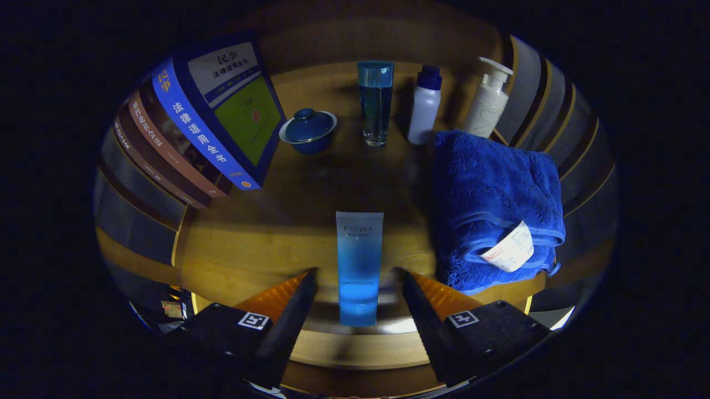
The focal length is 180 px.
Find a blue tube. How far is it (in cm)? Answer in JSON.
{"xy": [353, 297], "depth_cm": 13.5}
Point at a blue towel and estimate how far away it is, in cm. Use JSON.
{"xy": [496, 180], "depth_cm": 11.5}
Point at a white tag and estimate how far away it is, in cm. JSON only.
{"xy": [508, 259], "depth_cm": 9.2}
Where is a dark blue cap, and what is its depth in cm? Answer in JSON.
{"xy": [432, 79], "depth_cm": 13.5}
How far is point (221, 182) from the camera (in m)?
0.20
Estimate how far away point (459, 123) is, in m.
0.26
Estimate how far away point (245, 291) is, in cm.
15.4
